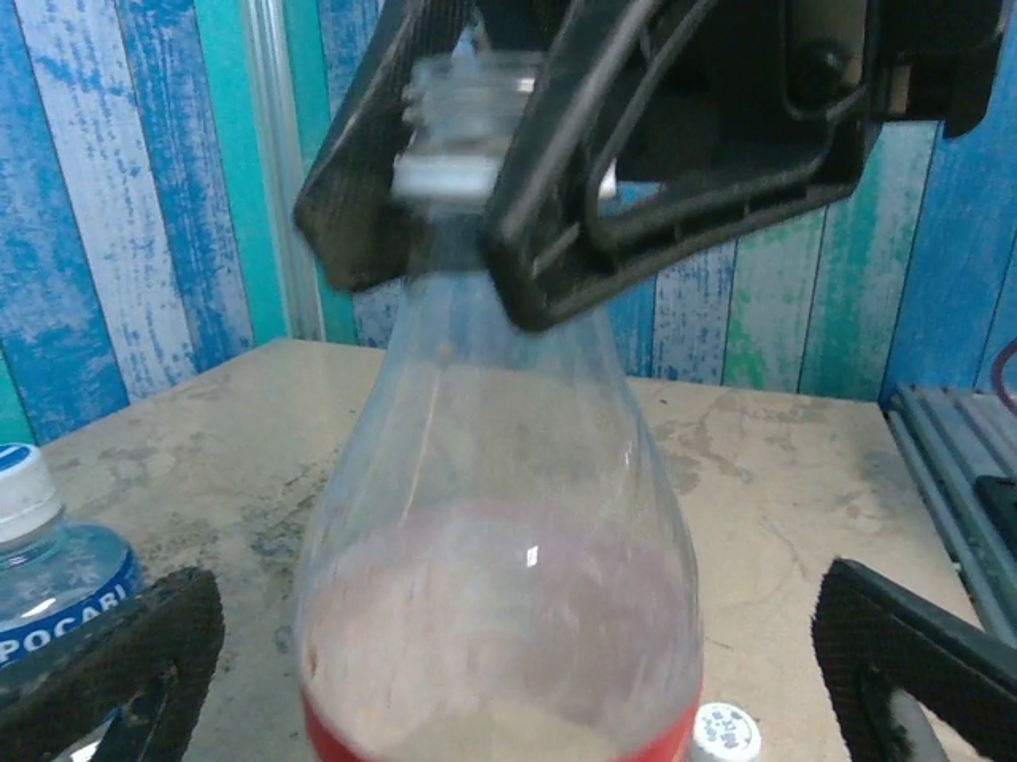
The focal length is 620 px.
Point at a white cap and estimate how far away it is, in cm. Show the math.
Position in the image: (29, 500)
Edge pixels: (30, 445), (30, 531)
Apparent span = 531 - 445 = 86 px
Actual span: about 2.6 cm
Distance from the camera = focal length * actual span / apparent span = 620 * 2.6 / 86 = 18.7 cm
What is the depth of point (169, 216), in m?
0.66
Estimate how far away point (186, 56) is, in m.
0.66
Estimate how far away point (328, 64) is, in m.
0.74
